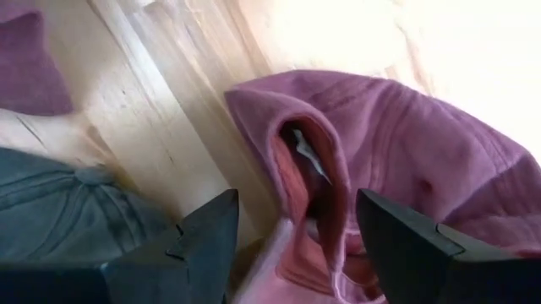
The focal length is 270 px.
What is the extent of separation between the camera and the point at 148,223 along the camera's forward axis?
0.424 feet

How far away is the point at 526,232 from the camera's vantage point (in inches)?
6.11

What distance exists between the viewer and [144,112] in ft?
0.480

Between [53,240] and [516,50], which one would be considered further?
[516,50]

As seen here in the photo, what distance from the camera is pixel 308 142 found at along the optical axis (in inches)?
5.18

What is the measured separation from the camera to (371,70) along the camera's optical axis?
167 millimetres

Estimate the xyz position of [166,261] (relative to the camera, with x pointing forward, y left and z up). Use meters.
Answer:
(0.055, 0.022, -0.022)

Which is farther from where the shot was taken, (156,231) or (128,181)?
(128,181)

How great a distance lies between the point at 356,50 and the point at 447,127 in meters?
0.073

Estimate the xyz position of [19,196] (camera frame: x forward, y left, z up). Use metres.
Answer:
(0.131, 0.124, -0.021)

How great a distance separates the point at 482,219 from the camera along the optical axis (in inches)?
6.59

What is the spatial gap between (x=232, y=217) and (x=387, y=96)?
12.2cm

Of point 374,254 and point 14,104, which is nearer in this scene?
point 374,254

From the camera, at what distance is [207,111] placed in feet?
0.500

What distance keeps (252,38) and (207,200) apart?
9.6 centimetres

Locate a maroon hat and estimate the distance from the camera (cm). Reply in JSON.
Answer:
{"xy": [397, 160], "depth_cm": 17.0}

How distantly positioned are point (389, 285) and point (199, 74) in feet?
0.427

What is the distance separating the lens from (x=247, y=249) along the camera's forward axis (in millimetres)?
173
